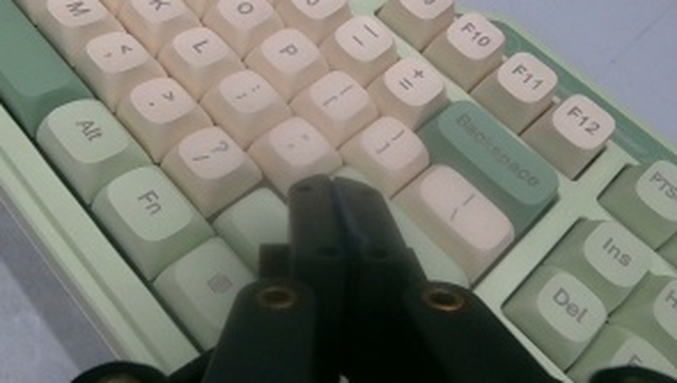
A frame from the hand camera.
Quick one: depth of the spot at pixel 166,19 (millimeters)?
About 130 mm
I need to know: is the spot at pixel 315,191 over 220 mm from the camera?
No
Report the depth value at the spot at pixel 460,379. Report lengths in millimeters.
About 58 mm
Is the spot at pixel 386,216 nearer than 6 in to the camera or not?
Yes
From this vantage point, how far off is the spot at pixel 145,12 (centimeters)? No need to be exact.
About 13 cm
